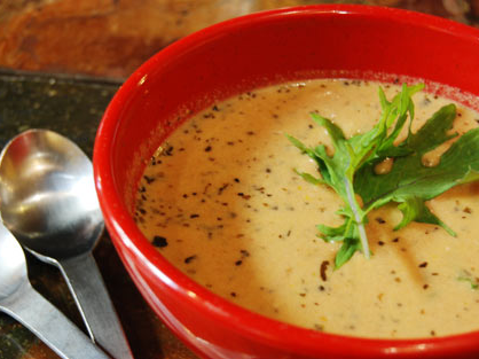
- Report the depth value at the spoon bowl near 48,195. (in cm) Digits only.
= 37.1
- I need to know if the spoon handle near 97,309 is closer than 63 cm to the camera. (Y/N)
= Y
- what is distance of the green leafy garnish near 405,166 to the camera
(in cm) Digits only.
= 33.5
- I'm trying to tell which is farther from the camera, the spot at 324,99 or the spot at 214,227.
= spot at 324,99
